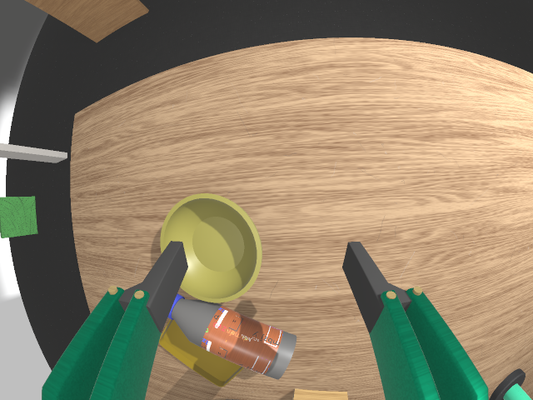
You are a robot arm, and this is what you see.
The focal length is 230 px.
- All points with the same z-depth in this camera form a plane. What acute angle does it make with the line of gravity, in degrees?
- approx. 79 degrees
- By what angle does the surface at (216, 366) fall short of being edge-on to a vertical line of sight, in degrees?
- approx. 90 degrees
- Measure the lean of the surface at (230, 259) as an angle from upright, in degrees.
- approx. 90 degrees
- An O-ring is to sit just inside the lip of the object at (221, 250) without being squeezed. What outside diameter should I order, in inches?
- approx. 3.8 inches
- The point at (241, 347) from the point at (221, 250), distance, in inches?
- approx. 3.9 inches
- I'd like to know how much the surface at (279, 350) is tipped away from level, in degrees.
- approx. 50 degrees
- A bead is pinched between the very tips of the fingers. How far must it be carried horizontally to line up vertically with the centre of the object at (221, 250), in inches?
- approx. 2.7 inches
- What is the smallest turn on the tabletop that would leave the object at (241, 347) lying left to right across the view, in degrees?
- approx. 20 degrees
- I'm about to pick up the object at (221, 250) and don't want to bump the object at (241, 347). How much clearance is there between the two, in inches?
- approx. 0.2 inches
